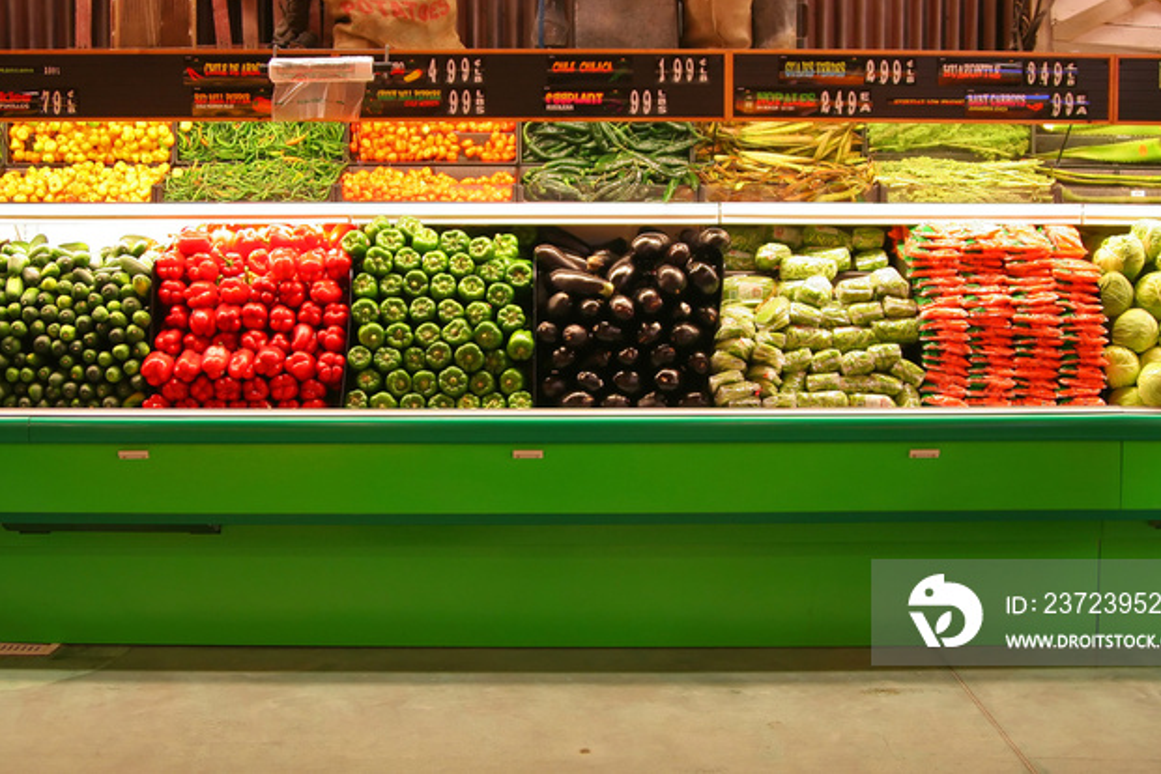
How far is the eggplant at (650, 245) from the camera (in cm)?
469.5
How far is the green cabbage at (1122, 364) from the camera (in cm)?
458.6
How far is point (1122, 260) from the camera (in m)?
4.71
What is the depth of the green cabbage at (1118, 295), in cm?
467.6
